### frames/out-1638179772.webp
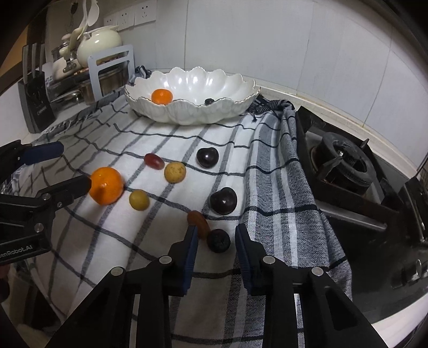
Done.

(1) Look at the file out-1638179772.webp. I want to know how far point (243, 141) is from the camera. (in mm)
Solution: 262mm
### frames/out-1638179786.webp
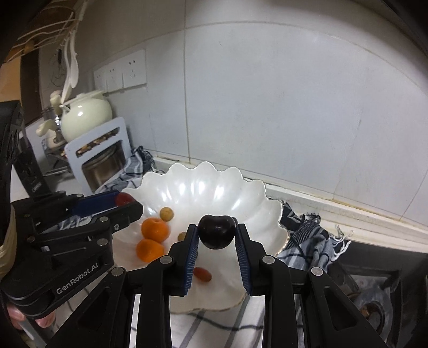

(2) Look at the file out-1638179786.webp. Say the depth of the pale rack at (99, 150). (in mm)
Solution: 312mm
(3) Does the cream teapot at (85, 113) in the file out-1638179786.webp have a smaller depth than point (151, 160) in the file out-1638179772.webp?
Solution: nope
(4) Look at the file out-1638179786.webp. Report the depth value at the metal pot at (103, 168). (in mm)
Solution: 356mm
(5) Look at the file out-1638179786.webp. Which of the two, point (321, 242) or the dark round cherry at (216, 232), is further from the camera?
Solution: point (321, 242)
